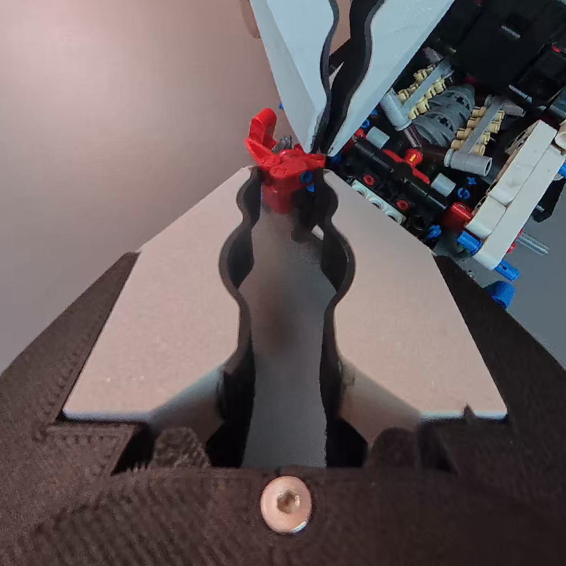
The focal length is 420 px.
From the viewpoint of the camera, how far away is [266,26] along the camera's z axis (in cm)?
10.6

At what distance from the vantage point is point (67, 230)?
0.518 feet

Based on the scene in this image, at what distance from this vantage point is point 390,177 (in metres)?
0.153

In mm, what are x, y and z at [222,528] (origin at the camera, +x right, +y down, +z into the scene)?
(-7, 27, 54)

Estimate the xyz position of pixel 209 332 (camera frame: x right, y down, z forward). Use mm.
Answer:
(-13, 7, 80)

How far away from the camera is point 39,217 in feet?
0.517

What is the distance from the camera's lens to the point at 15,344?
0.145 m

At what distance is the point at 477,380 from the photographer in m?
0.072

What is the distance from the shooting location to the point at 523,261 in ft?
0.618

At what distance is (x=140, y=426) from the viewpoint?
6.7cm

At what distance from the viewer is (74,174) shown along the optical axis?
164 mm

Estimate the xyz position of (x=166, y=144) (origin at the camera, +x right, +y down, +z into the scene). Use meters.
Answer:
(-0.050, -0.062, 0.175)
